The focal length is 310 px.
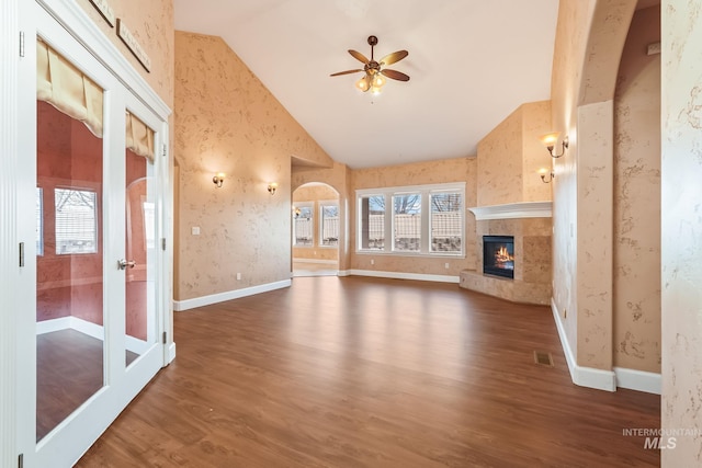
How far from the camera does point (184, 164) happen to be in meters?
5.06

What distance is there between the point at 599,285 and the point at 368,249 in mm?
6910

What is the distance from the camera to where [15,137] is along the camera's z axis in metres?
1.31

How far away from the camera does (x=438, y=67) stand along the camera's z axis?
17.3 ft

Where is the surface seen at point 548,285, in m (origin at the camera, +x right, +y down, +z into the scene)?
(3.39, 0.88, 5.36)

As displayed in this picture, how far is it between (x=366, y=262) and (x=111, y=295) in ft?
24.0

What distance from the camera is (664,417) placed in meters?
1.08

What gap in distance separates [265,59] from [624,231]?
6095mm

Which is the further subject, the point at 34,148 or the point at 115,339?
the point at 115,339

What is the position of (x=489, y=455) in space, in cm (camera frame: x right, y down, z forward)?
(79, 126, 177)

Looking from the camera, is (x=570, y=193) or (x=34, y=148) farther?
(x=570, y=193)

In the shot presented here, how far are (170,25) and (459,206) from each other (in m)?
6.71

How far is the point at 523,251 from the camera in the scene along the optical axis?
5.53 metres

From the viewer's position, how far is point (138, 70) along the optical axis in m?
2.39

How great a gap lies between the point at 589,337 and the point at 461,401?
3.98ft

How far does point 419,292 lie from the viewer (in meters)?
6.55

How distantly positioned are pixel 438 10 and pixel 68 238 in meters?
4.97

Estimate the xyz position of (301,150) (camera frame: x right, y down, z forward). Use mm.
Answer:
(-1212, -2024, 7590)

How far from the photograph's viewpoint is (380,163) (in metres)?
8.69

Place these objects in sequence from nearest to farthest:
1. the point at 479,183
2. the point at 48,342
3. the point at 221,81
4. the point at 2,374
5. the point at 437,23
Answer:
the point at 2,374 < the point at 48,342 < the point at 437,23 < the point at 221,81 < the point at 479,183

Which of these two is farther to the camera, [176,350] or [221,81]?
[221,81]

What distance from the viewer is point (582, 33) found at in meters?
2.37

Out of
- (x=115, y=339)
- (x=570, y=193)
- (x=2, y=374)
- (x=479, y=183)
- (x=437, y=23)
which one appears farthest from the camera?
(x=479, y=183)
